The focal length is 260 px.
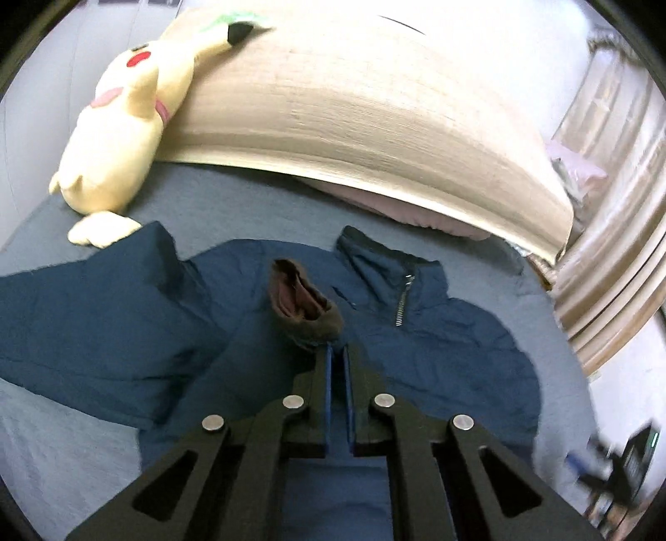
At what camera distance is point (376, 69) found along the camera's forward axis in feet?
1.07

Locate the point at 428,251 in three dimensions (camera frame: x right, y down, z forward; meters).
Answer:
(0.198, -0.070, 0.499)

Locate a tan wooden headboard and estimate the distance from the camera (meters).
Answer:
[374,108], 0.334 meters

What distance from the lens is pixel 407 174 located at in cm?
40.9

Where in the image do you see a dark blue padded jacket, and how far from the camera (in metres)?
[437, 345], 0.296 metres

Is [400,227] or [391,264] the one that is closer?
[391,264]

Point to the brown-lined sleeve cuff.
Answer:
(304, 308)

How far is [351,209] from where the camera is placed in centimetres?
49.1

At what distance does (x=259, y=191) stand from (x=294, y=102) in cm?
16.9

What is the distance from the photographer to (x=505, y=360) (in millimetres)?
312

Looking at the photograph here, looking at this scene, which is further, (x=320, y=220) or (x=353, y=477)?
(x=320, y=220)

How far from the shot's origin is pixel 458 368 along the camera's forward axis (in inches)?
11.09

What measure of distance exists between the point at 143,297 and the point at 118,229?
158 mm

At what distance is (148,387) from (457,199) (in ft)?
1.76

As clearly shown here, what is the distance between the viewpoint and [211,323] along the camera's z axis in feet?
0.68

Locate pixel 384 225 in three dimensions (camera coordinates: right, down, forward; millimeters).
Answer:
(106, -122, 501)

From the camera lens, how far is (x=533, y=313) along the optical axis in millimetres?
544

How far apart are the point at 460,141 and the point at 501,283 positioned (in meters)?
0.40

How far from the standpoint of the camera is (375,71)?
12.79 inches

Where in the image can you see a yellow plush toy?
[120, 125]

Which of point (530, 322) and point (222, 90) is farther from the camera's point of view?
point (530, 322)
